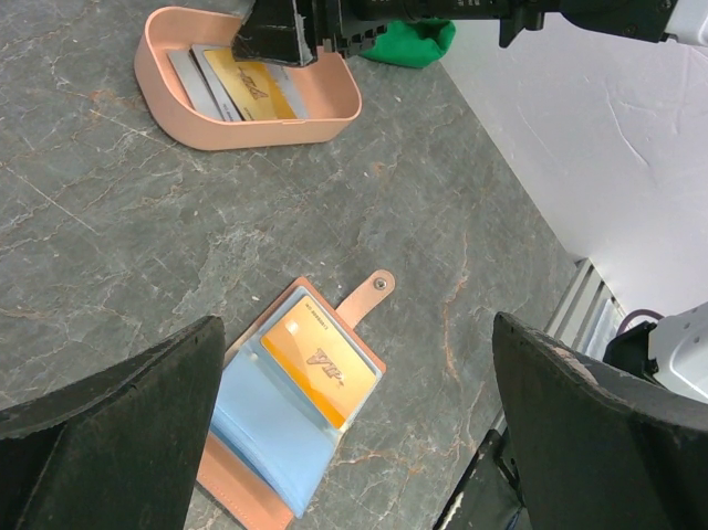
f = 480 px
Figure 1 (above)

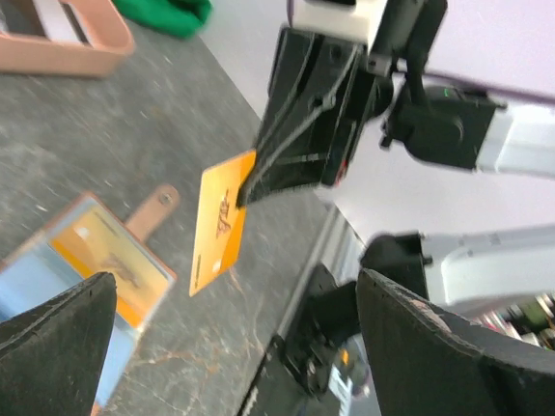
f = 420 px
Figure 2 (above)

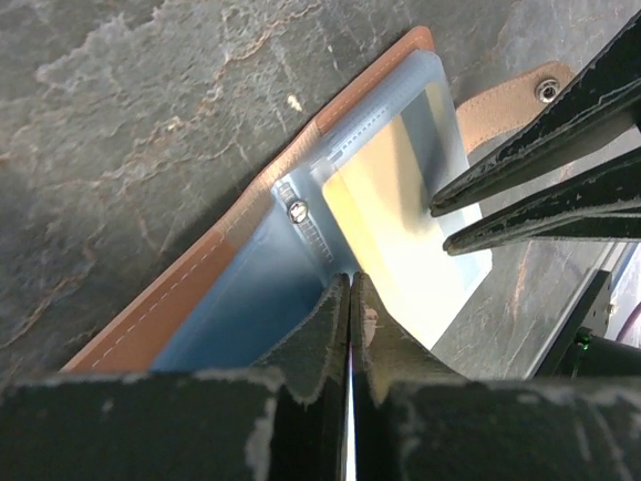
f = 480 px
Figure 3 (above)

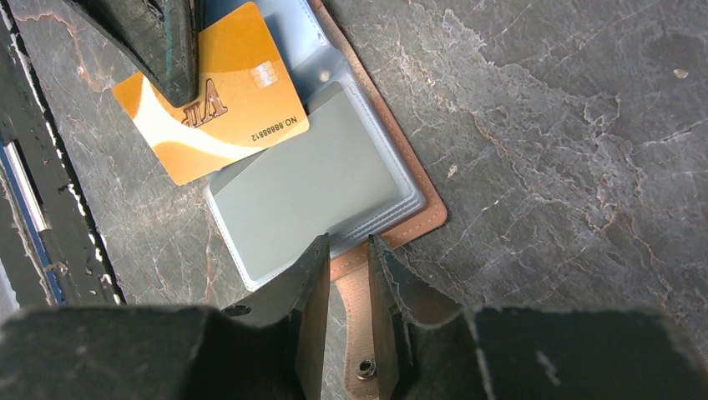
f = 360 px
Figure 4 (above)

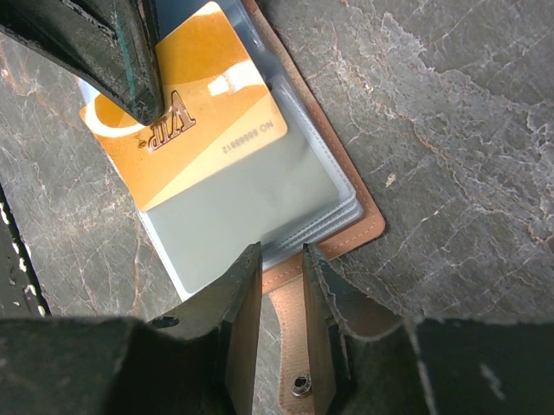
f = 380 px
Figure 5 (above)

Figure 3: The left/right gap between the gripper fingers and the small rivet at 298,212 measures 1.4 cm left.
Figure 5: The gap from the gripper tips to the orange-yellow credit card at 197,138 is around 5.6 cm.
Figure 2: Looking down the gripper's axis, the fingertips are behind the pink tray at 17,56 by 22.8 cm.
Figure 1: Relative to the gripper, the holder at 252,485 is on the left.
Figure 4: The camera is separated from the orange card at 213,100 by 15.7 cm.
